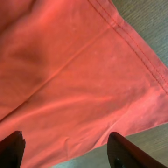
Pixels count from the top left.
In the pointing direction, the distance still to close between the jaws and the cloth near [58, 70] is ten centimetres.
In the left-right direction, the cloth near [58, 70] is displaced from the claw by one centimetre left.
